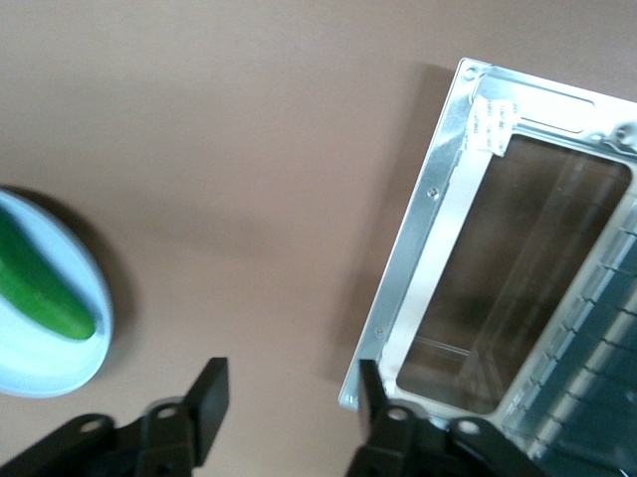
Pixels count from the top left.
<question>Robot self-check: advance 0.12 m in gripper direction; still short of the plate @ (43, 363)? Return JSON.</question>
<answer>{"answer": true}</answer>
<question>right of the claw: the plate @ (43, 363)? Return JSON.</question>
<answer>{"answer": false}</answer>
